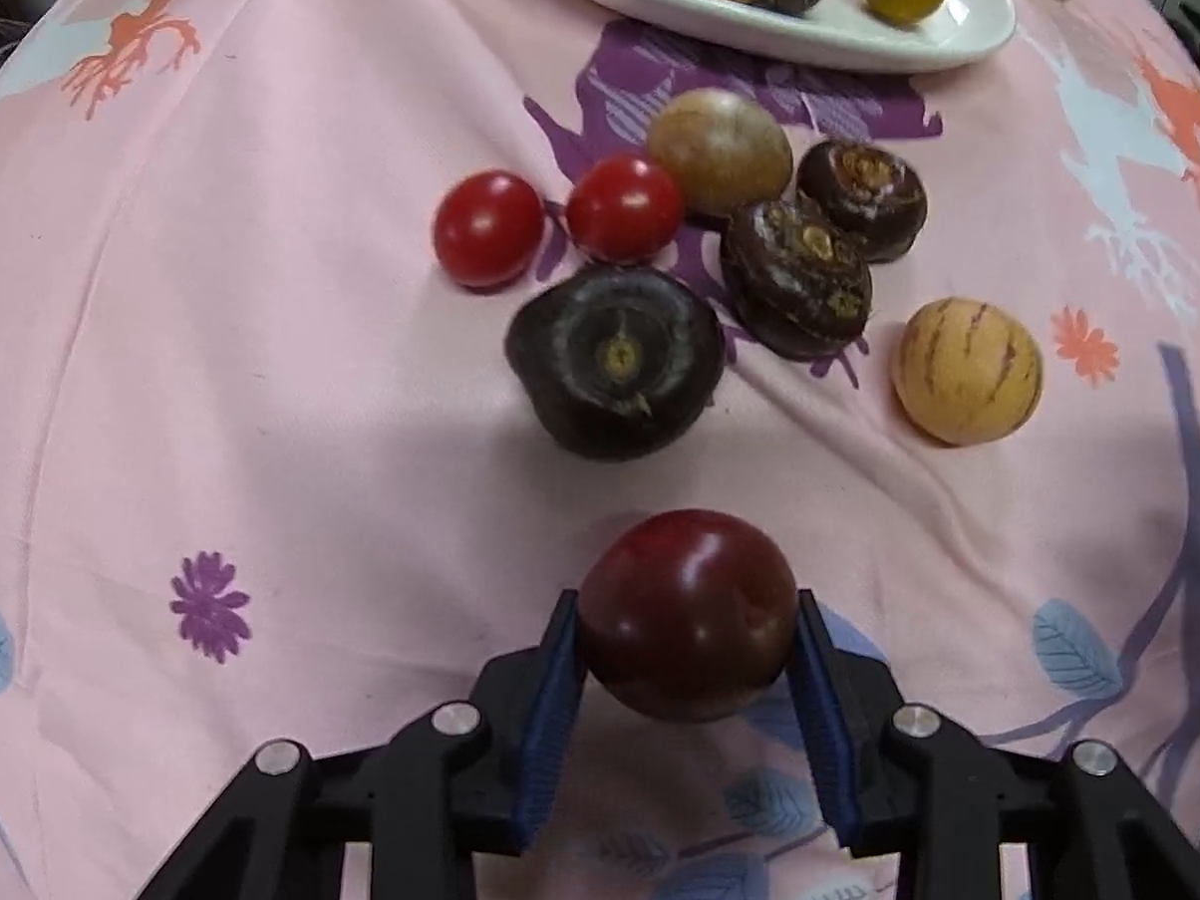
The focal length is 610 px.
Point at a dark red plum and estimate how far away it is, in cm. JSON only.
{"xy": [689, 613], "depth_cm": 9.6}
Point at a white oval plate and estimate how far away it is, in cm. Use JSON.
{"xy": [972, 16], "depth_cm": 21.8}
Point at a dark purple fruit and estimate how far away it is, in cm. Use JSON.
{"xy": [616, 359], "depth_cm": 13.3}
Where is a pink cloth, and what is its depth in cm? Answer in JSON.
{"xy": [184, 373], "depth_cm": 12.8}
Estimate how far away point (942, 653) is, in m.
0.147
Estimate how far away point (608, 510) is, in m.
0.143
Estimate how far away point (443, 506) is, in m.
0.136
